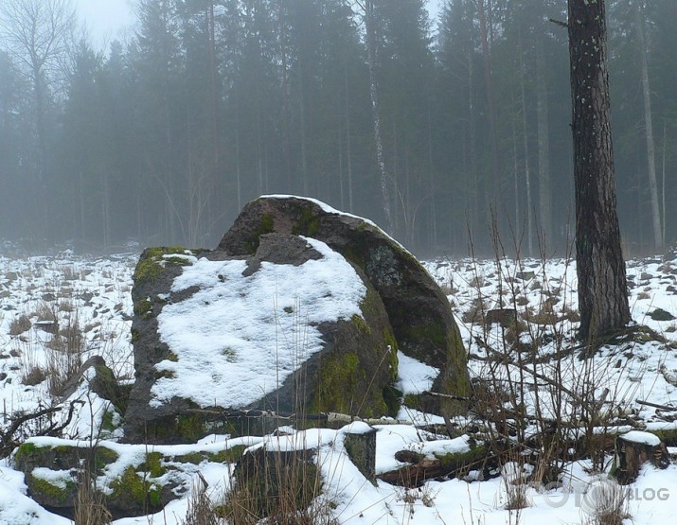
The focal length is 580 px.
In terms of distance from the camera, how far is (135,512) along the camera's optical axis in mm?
3012

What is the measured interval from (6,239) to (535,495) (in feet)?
137

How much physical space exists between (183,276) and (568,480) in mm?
3614

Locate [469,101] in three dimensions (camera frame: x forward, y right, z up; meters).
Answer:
(31.09, 7.06, 8.69)

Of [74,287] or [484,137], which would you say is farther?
[484,137]

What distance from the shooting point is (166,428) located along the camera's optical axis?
4000 mm

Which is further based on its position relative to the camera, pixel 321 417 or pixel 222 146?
pixel 222 146

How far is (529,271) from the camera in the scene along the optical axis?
12.9 m

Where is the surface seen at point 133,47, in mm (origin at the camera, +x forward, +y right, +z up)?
(40781, -14485, 15223)

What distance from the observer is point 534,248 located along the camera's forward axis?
84.5ft

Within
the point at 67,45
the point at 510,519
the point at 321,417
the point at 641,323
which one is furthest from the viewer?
the point at 67,45

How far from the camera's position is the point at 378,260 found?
581 cm

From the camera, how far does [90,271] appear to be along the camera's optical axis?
17469 millimetres

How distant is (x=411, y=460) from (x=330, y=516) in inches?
35.5

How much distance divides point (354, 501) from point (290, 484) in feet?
1.16

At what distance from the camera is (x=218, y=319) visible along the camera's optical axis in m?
4.77

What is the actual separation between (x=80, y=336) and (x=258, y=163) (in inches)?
1099

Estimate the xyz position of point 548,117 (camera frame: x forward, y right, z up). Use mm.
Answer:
(29922, 10923, 7528)

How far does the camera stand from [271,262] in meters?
5.38

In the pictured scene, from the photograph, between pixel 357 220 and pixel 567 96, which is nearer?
pixel 357 220

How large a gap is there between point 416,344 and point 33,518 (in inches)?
143

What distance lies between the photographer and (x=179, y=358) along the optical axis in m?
4.32

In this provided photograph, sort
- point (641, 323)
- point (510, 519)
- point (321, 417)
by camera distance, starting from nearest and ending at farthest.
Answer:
point (510, 519)
point (321, 417)
point (641, 323)
